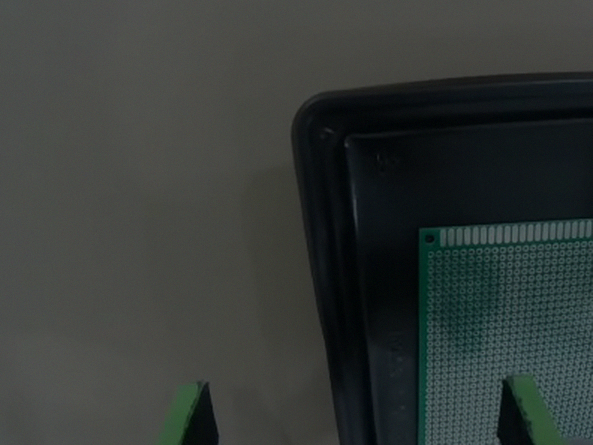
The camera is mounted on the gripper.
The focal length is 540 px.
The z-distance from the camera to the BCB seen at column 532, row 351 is 16.6 cm.
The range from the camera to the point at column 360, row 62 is 14.5 cm.
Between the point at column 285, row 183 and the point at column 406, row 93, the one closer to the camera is the point at column 406, row 93.
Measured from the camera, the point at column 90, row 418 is 18.3 cm away.
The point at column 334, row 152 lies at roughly 12.8 cm from the camera.
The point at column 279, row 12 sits 14.3 cm from the camera.
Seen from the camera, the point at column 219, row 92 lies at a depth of 15.0 cm.
